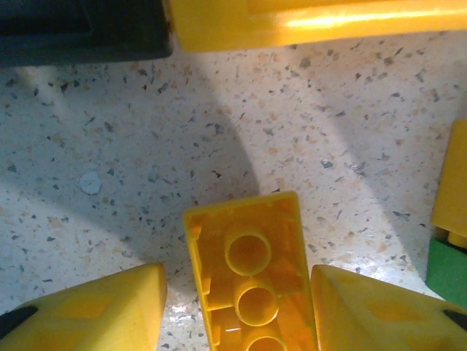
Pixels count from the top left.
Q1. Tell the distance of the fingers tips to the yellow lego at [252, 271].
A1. 0.5 in

